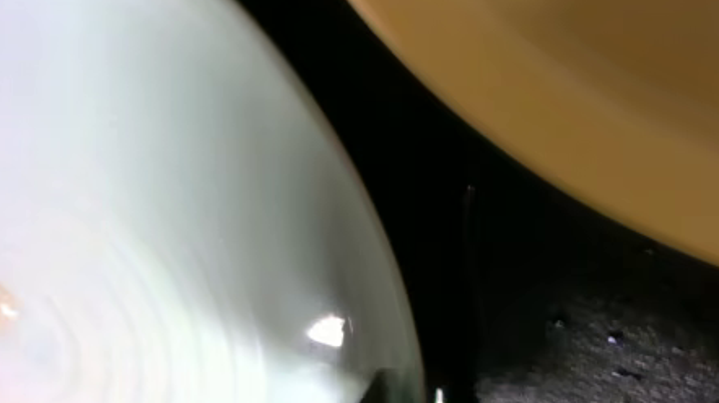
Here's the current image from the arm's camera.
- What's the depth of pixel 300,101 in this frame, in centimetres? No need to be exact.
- 9 centimetres.
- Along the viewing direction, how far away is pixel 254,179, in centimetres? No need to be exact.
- 10 centimetres.
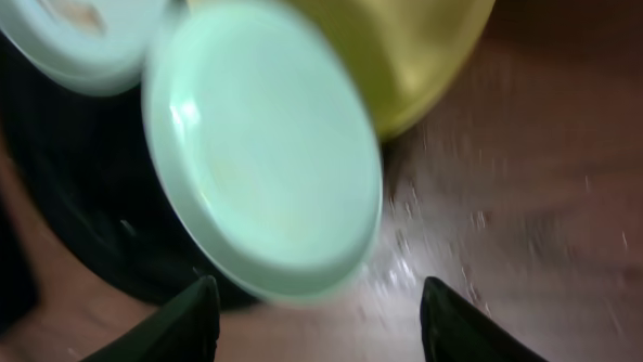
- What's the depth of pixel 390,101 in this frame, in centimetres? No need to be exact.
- 20 centimetres.
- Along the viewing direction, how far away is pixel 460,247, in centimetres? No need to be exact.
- 22 centimetres.
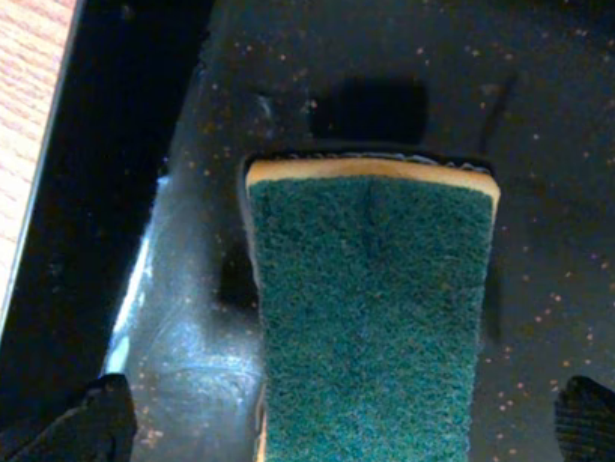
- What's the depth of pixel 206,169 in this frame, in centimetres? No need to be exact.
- 13 centimetres.
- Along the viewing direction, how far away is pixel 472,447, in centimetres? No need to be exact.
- 14 centimetres.
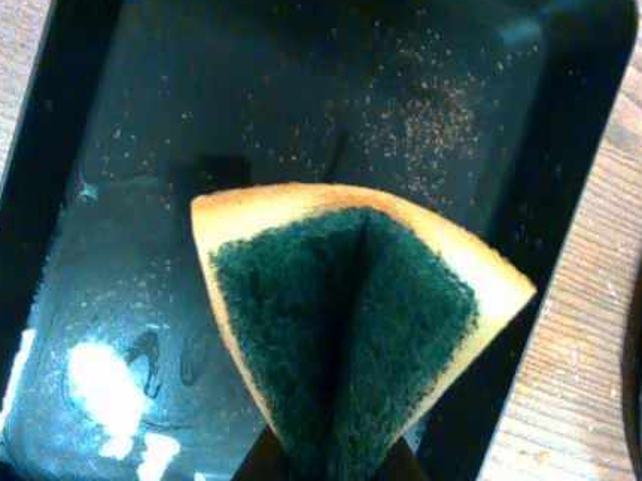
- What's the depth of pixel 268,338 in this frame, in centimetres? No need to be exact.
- 7 centimetres.
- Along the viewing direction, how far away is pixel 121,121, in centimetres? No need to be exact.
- 18 centimetres.
